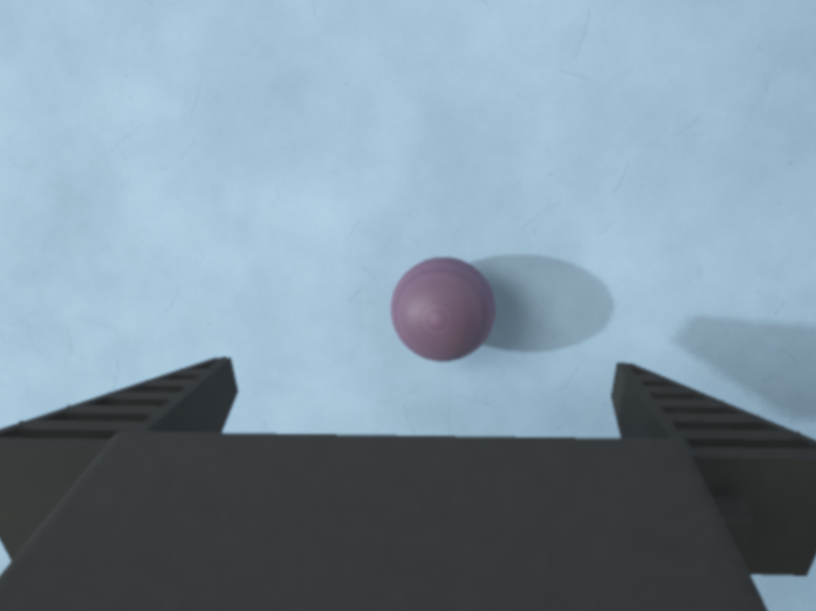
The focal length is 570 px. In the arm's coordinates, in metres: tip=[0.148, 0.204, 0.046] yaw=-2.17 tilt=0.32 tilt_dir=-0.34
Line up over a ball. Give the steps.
Ball: at (442, 309)
Spot straight below the gripper: (446, 334)
Offset right in the picture ≈ -0.001 m
Offset up in the picture ≈ 0.009 m
Picture right, in the arm's axes = (cos(yaw), sin(yaw)) = (cos(-2.17), sin(-2.17)) = (-0.564, -0.826)
Picture up, in the arm's axes = (-sin(yaw), cos(yaw)) = (0.826, -0.564)
Move = offset right × picture right + offset up × picture up = -0.001 × (-0.564, -0.826) + 0.009 × (0.826, -0.564) = (0.008, -0.004) m
Goal = tip + move = (0.148, 0.204) + (0.008, -0.004) = (0.156, 0.200) m
Distance to move = √(0.008² + (-0.004)²) = 0.009 m
Lined up to begin with (within 0.02 m)? 0.009 < 0.02, so yes
